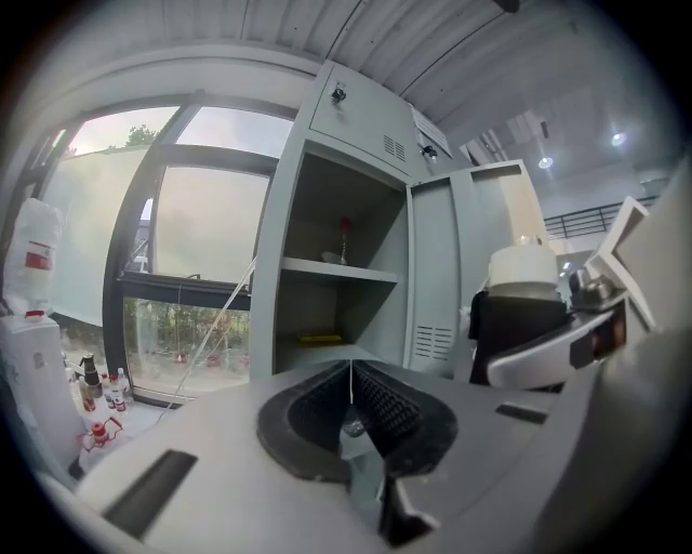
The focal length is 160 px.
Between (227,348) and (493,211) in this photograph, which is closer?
(493,211)

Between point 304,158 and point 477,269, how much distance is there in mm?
390

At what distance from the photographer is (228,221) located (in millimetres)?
786

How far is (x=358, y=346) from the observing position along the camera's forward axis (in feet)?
1.568

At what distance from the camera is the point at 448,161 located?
479mm

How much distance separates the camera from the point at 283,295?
0.559m

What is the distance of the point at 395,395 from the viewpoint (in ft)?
0.213

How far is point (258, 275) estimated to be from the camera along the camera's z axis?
0.191m

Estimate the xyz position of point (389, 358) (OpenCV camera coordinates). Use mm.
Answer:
(96, 189, 359)

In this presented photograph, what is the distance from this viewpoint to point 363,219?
536 mm

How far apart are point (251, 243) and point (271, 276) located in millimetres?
803

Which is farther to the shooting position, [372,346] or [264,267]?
[372,346]

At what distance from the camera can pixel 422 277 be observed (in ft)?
1.030

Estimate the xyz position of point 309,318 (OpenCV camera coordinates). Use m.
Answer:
(-0.148, 0.150, 0.598)

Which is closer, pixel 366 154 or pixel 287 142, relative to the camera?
pixel 287 142

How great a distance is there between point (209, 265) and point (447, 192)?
1.050 meters

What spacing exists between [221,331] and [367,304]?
2.568 ft
